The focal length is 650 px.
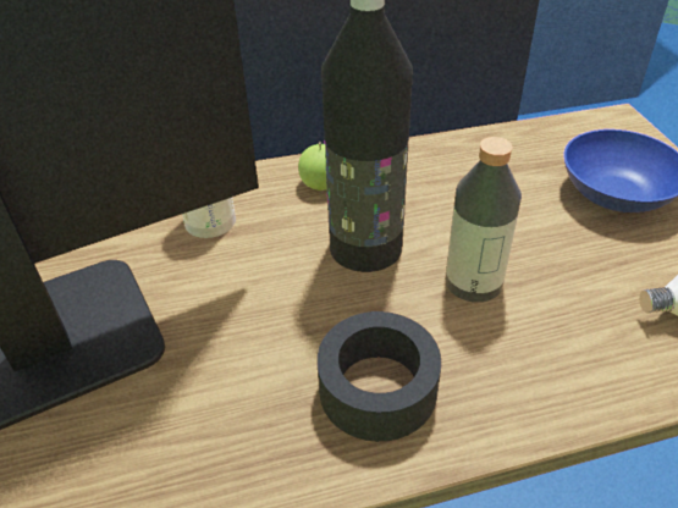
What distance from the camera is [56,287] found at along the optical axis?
73.2 cm

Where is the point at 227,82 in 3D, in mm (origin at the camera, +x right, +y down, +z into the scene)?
(-102, -157, 601)

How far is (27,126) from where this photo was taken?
53.9cm

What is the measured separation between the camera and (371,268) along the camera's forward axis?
74.6cm

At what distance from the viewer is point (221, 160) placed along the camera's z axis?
2.133 feet

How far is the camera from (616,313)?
0.695 meters

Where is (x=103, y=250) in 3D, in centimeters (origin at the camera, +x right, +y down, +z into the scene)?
(-27.9, -0.4, 78.8)

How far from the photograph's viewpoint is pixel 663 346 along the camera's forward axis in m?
0.660

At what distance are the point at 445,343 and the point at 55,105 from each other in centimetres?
42.2

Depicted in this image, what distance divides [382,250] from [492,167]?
173 millimetres

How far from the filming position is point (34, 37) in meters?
0.501

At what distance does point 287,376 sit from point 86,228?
9.33 inches

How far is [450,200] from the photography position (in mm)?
842

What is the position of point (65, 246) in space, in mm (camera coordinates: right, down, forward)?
(-255, -8, 623)

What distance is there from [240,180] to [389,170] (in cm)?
15.4

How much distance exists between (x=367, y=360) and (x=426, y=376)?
0.090 meters

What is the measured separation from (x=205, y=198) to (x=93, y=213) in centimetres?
10.8

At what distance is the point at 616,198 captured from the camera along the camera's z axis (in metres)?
0.764
